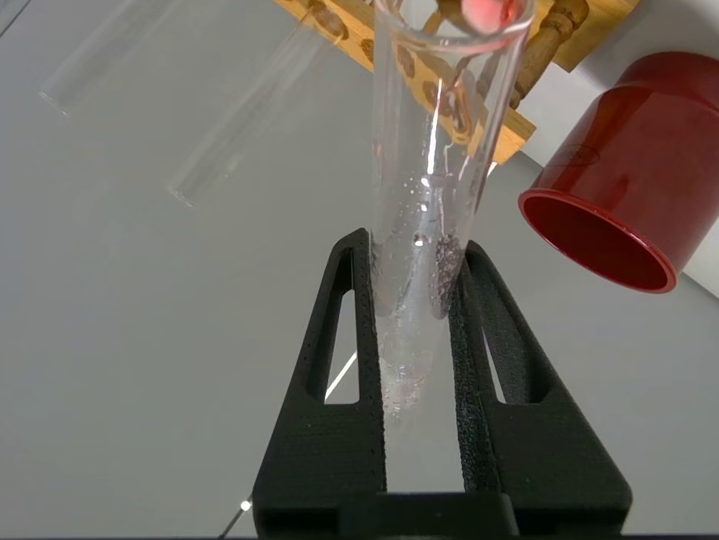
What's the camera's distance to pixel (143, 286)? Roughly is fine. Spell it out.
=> Forty-three centimetres
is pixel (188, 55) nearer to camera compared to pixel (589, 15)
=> No
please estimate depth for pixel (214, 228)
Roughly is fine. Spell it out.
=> Forty-three centimetres
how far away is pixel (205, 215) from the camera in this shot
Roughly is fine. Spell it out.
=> Forty-three centimetres
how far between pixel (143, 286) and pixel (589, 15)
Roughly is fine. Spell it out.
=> Thirty-eight centimetres
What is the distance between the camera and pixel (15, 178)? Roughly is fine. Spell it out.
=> Forty-three centimetres
